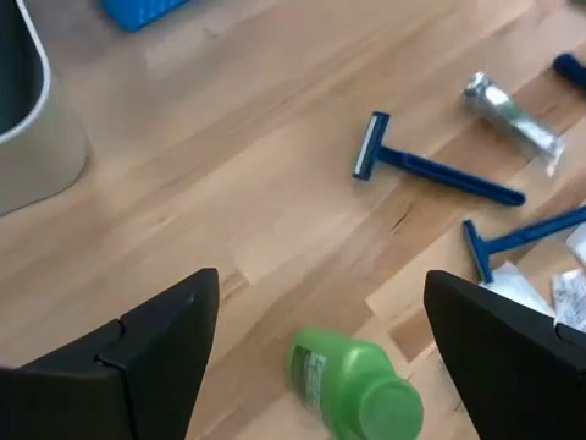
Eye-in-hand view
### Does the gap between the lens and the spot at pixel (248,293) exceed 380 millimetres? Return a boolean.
false

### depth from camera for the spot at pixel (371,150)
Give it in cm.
Somewhere near 22.9 centimetres.

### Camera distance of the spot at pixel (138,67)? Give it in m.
Around 0.221 metres.

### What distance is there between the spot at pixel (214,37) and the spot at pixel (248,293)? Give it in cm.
The distance is about 15.2 centimetres.

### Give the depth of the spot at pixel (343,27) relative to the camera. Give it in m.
Somewhere near 0.256 metres.

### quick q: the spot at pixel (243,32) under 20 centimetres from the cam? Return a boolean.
false

